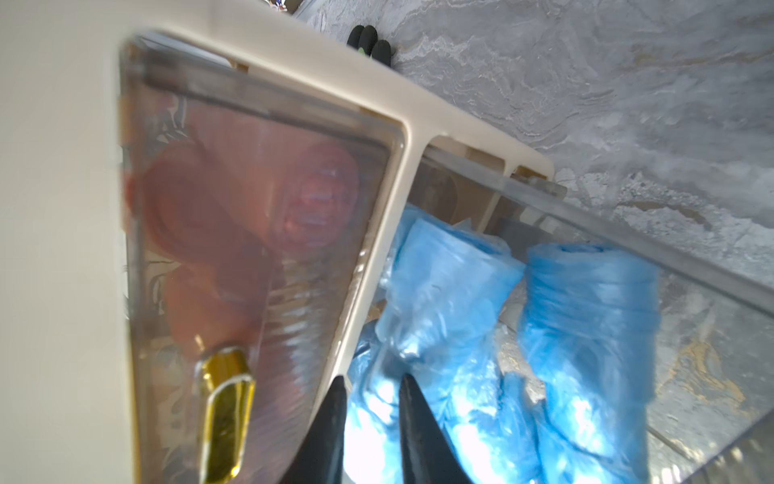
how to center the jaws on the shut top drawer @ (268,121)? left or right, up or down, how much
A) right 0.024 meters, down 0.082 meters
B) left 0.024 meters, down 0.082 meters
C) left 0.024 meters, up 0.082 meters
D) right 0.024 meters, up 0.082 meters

C)

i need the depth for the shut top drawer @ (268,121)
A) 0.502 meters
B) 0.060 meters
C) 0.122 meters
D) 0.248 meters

B)

